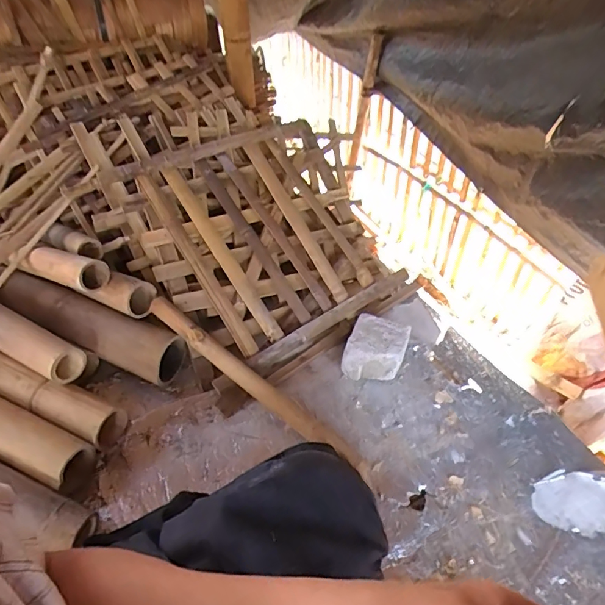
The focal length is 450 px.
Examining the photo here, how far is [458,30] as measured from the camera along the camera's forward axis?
146.3cm

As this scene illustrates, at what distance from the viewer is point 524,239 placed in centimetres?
165.2

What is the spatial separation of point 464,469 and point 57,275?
84.7 cm

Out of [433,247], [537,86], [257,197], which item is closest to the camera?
[257,197]

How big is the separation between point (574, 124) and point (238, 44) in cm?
93.9

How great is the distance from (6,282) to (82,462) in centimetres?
43.3

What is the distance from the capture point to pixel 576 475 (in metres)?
0.810

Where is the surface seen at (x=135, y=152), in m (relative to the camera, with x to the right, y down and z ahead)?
(-0.392, -0.352, 1.050)

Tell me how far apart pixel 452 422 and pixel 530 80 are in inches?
40.65

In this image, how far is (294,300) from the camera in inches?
39.77

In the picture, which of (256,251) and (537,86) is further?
(537,86)

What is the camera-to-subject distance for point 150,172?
947 millimetres

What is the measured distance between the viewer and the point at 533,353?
4.977 ft

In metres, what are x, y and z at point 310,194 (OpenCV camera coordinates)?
(0.019, -0.265, 1.107)

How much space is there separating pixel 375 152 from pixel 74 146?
1602mm

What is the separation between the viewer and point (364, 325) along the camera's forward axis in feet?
3.111

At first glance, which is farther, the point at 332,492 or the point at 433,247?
the point at 433,247

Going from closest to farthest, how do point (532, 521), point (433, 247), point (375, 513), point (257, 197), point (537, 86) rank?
point (375, 513)
point (532, 521)
point (257, 197)
point (537, 86)
point (433, 247)

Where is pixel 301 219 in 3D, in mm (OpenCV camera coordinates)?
(-2, -201, 1085)

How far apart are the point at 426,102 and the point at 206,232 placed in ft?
3.686

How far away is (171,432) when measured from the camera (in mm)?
835

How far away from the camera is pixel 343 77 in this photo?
2426mm

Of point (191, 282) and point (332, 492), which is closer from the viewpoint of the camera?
point (332, 492)
